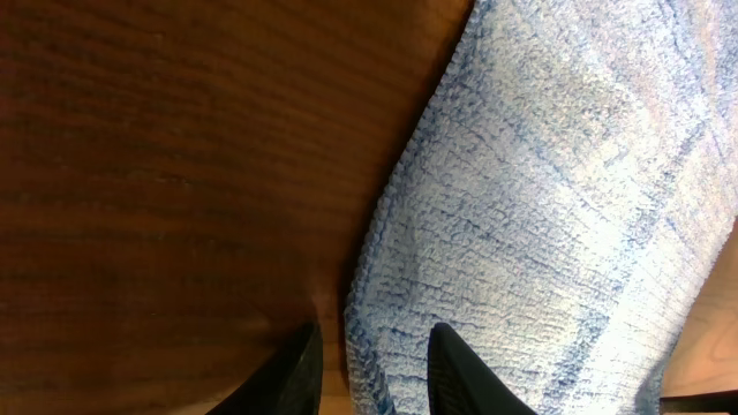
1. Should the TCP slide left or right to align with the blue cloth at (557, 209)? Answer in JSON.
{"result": "right"}
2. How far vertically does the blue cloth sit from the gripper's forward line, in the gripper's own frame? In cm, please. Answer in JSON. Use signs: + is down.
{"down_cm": -1.1}
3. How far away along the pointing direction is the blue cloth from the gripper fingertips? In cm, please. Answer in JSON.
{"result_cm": 5.3}
